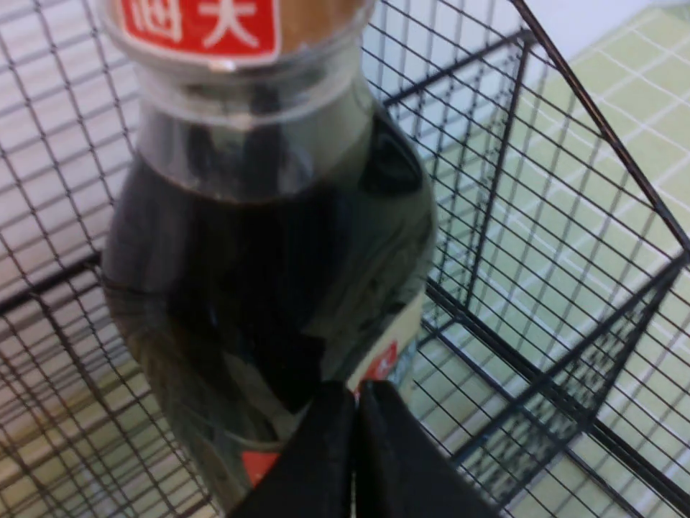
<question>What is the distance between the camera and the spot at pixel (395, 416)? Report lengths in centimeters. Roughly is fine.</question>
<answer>10 centimeters</answer>
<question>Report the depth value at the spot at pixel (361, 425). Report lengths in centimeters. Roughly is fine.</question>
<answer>10 centimeters</answer>
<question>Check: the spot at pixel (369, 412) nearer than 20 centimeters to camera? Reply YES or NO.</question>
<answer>YES</answer>
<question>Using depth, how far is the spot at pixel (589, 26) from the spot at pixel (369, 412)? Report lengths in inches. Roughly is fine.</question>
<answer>19 inches</answer>
